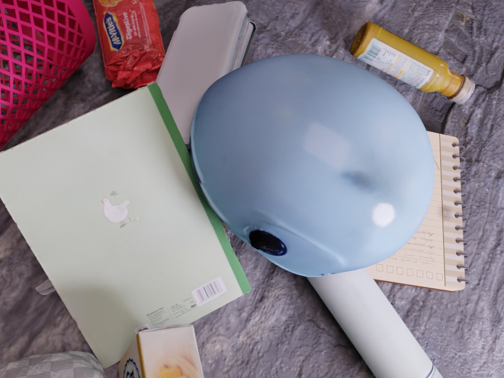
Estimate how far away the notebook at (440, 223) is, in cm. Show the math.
Opposite edges: (438, 133), (415, 286)
Real size: about 21.3 cm
Size in the image = sqrt((438 - 415)^2 + (286 - 133)^2) = 155 px
Focal length: about 510 px
Distance = focal length * real size / size in the image = 510 * 21.3 / 155 = 70.1 cm
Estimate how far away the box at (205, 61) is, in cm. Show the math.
Opposite edges: (241, 2), (184, 141)
Real size: about 18.2 cm
Size in the image = sqrt((241 - 184)^2 + (141 - 2)^2) = 150 px
Distance = focal length * real size / size in the image = 510 * 18.2 / 150 = 61.9 cm
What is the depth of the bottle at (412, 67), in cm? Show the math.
Opposite edges: (356, 36), (471, 95)
Real size: about 19.1 cm
Size in the image = sqrt((471 - 356)^2 + (95 - 36)^2) = 129 px
Distance = focal length * real size / size in the image = 510 * 19.1 / 129 = 75.5 cm
